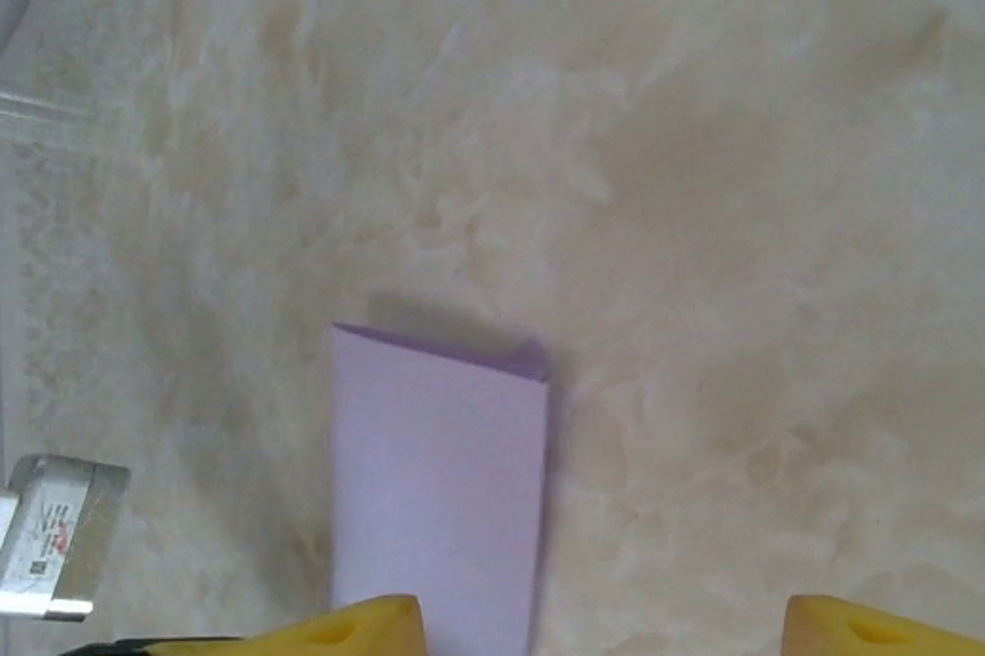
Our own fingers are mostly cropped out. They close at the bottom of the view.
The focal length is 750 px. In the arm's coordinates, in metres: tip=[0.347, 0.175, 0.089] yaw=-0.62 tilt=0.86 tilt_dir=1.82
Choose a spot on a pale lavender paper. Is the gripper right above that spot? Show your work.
Pale lavender paper: pixel (441, 427)
Going straight down, the gripper lands at: (853, 540)
Error right in the image ≈ -0.118 m
Error up in the image ≈ 0.020 m
Image right, in the arm's axes = (cos(yaw), sin(yaw)) = (cos(-0.62), sin(-0.62)) = (0.814, -0.581)
Image up, in the arm's axes = (-sin(yaw), cos(yaw)) = (0.581, 0.814)
Move = error right * image right + error up * image up = -0.118 * (0.814, -0.581) + 0.020 * (0.581, 0.814) = (-0.084, 0.085) m
Target = tip + move = (0.347, 0.175) + (-0.084, 0.085) = (0.263, 0.260) m
Distance to move = sqrt((-0.084)^2 + 0.085^2) = 0.120 m
Lined up (within 0.02 m)? 0.120 >= 0.02, so no
